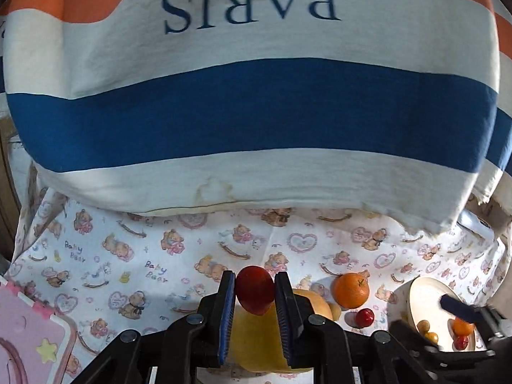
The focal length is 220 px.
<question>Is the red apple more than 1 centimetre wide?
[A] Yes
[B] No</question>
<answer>[A]</answer>
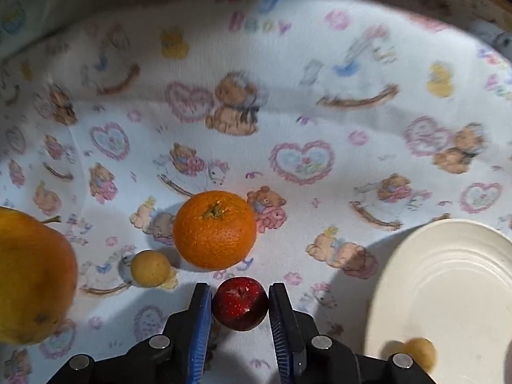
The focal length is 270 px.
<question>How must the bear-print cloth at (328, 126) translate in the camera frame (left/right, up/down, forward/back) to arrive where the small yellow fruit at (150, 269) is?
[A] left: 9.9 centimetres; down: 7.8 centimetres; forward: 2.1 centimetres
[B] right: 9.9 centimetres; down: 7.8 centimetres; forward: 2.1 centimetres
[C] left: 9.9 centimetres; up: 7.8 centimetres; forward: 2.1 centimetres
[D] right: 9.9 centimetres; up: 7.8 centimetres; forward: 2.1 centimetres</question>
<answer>[A]</answer>
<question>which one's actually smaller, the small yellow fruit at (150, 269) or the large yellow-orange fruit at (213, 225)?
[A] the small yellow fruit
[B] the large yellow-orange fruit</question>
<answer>[A]</answer>
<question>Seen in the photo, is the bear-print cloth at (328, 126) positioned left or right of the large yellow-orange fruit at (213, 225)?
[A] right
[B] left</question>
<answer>[A]</answer>
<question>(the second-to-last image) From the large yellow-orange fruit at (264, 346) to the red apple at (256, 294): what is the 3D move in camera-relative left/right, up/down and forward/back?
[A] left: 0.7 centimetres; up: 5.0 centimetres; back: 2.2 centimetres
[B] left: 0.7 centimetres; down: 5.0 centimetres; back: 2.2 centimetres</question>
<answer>[A]</answer>
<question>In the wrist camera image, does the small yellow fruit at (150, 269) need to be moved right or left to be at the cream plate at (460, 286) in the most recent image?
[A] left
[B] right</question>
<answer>[B]</answer>
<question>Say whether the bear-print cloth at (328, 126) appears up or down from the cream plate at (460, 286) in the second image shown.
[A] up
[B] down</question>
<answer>[A]</answer>
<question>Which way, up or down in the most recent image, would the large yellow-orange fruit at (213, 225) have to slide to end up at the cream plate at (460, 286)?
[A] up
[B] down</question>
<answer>[B]</answer>
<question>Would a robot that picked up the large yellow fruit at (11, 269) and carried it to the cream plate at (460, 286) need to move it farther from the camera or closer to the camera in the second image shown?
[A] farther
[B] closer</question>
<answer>[A]</answer>
